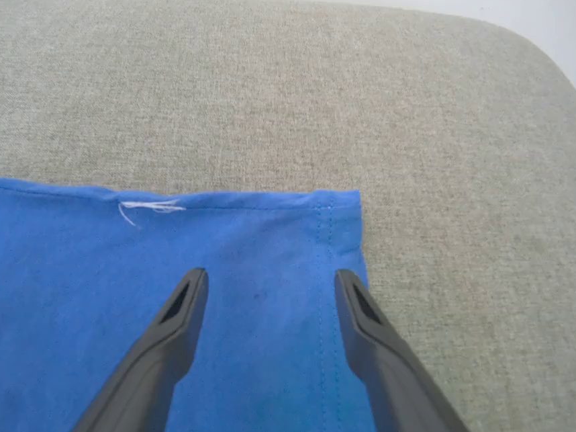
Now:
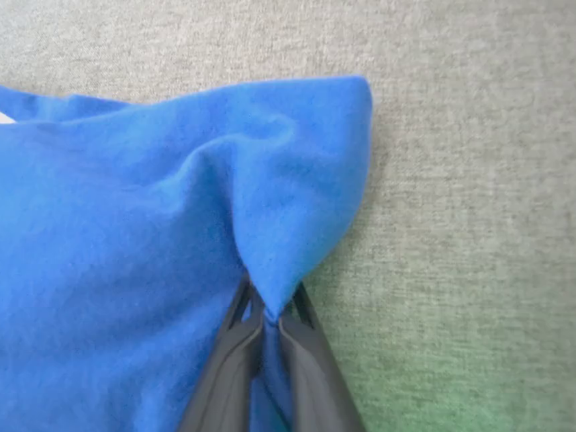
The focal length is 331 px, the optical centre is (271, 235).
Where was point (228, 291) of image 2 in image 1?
out of view
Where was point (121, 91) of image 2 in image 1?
out of view
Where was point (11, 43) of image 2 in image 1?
out of view
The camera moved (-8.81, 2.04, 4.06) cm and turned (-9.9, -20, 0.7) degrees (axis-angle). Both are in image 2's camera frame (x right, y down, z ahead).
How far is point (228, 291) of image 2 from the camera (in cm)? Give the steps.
Same point in image 1: out of view, so can't triangulate
Depth ≈ 9.5 cm
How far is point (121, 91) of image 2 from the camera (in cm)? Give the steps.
Same point in image 1: out of view, so can't triangulate
Depth ≈ 15.1 cm
